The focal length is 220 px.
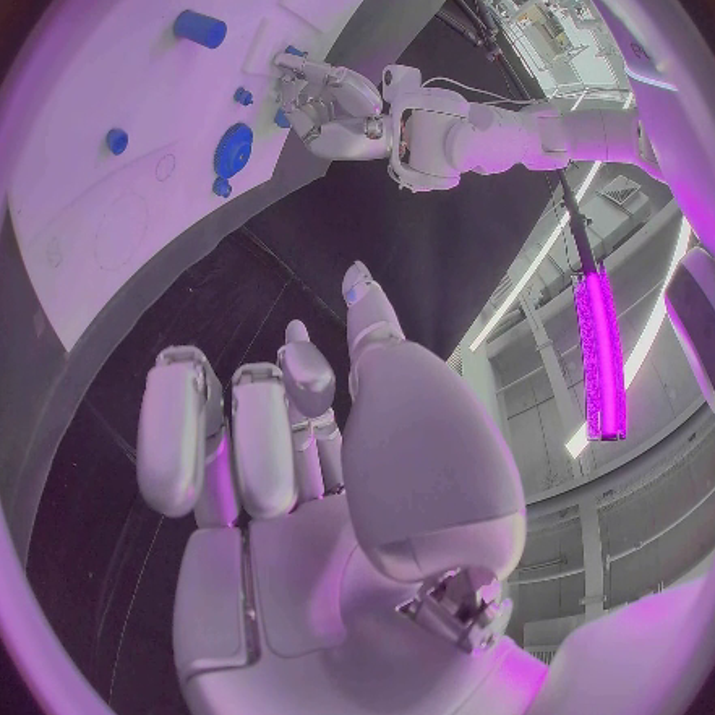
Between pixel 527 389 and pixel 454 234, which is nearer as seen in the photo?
pixel 454 234

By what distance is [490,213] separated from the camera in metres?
1.007

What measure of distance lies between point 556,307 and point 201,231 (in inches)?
146.82

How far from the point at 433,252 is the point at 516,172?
67.8cm

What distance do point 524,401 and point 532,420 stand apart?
24.2cm

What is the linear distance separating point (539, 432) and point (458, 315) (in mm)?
2145

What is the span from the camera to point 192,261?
27.7cm

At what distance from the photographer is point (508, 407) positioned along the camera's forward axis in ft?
8.400

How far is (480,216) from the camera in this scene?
39.91 inches

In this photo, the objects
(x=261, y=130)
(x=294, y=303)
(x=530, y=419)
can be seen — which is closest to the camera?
(x=261, y=130)

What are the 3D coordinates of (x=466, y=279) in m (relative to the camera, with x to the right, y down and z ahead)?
(0.638, -0.371, 1.166)

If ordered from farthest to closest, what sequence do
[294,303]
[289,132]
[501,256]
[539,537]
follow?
[539,537], [501,256], [294,303], [289,132]

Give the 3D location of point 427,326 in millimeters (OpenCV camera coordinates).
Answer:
(419, -150, 1271)

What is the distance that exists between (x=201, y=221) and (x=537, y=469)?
10.595ft

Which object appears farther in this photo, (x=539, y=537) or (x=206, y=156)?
(x=539, y=537)

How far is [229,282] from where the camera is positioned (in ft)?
2.388

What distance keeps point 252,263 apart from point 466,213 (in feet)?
3.550

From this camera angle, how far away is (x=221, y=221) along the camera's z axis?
11.76 inches

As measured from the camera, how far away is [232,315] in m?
0.734

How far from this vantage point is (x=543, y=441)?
2056 mm

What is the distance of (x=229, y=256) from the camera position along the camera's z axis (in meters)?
0.725

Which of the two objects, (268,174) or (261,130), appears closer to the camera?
(261,130)

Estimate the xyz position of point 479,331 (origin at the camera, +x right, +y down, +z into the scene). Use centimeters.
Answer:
(151.1, -26.6, 246.6)
